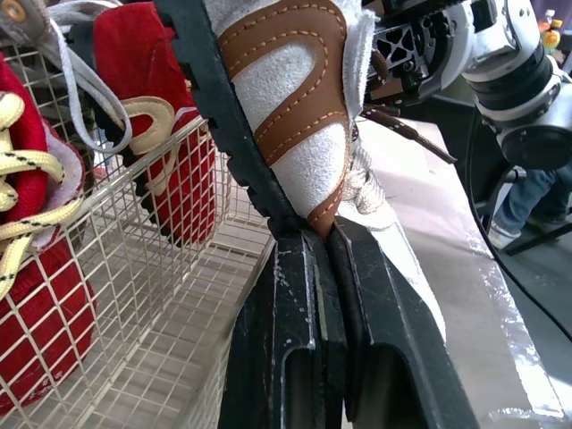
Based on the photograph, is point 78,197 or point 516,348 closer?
point 78,197

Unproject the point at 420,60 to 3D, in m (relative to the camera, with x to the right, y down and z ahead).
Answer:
(0.059, -0.067, 0.157)

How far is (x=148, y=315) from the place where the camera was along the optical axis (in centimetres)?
25.8

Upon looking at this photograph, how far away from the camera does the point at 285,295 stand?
6.2 cm

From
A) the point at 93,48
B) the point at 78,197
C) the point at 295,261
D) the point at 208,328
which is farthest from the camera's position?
the point at 208,328

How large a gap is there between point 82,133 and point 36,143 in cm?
7.8

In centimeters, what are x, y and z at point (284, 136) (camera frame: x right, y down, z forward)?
(-0.1, -1.7, 8.2)

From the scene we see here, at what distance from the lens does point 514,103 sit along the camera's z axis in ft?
0.905

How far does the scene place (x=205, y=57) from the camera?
79 mm

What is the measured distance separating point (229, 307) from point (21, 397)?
142 millimetres

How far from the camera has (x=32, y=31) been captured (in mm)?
154

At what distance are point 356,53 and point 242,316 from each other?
0.063 meters

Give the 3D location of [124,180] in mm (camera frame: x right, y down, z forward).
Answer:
(-70, -13, 151)

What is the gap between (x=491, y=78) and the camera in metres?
0.262

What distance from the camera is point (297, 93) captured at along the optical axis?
79 millimetres

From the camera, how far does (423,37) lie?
15.4 cm

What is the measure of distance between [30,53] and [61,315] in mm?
119

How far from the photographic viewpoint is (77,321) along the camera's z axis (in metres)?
0.154

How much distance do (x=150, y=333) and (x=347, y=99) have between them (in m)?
0.227

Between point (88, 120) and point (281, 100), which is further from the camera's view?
point (88, 120)

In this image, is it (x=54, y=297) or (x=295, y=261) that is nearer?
(x=295, y=261)

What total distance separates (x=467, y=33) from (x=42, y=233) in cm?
19.2

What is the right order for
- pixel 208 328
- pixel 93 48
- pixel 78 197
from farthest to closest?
1. pixel 208 328
2. pixel 93 48
3. pixel 78 197
